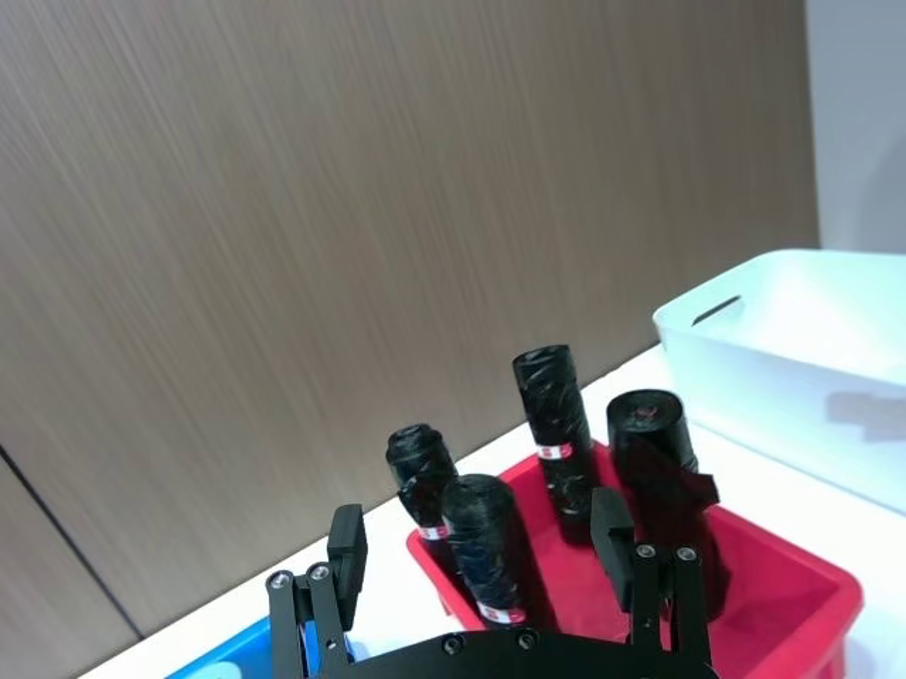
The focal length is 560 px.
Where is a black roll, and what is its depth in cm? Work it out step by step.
Pixel: (489, 538)
Endpoints: (461, 568), (529, 545)
Apparent span = sqrt((529 - 461)^2 + (568 - 545)^2) = 72 px
Real span: about 4.0 cm
Depth = focal length * real span / apparent span = 560 * 4.0 / 72 = 31.1 cm
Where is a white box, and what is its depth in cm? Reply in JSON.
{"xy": [766, 357], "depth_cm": 42.8}
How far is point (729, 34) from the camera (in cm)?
68.1
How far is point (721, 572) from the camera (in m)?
0.356
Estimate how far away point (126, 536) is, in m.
0.498
